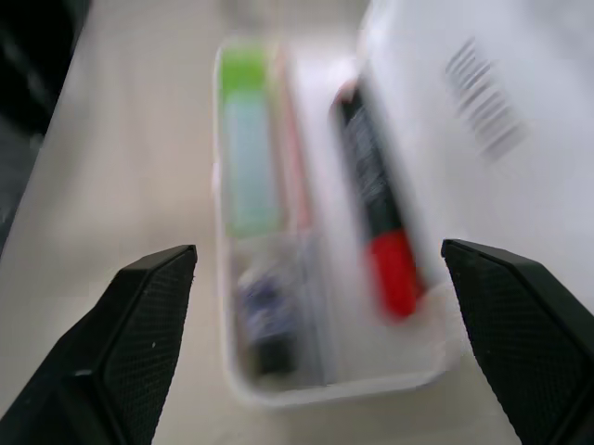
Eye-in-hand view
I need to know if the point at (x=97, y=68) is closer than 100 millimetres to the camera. no
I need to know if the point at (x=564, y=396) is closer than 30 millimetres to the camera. no
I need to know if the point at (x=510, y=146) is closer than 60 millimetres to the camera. no
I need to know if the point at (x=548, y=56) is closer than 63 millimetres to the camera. no
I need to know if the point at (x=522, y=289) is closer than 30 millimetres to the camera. no
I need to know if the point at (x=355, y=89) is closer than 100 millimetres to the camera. no
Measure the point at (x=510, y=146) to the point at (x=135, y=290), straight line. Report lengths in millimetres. 127 millimetres
